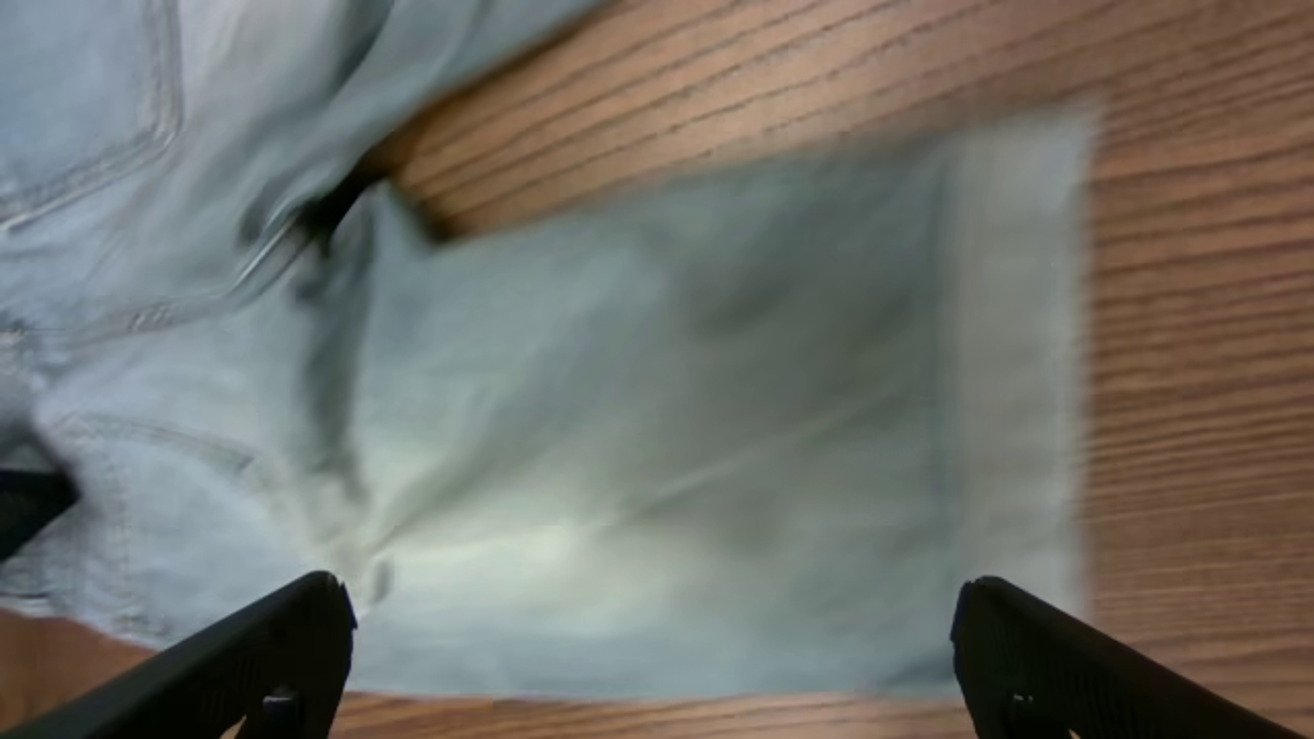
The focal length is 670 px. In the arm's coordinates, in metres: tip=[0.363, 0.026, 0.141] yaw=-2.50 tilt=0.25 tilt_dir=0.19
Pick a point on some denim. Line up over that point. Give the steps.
Denim: pixel (653, 432)
Spot straight below the gripper: (750, 336)
Gap right in the image: about -0.035 m
Gap up in the image: about -0.040 m
Image right, in the arm's axes = (cos(yaw), sin(yaw)) = (cos(-2.50), sin(-2.50)) = (-0.801, -0.598)
Image up, in the arm's axes = (-sin(yaw), cos(yaw)) = (0.598, -0.801)
Move = gap right * image right + gap up * image up = -0.035 * (-0.801, -0.598) + (-0.040) * (0.598, -0.801) = (0.004, 0.053) m
New position = tip + move = (0.363, 0.026) + (0.004, 0.053) = (0.367, 0.079) m
Distance to move = sqrt(0.004^2 + 0.053^2) = 0.053 m
Lined up already (within 0.02 m)? 0.053 >= 0.02, so no
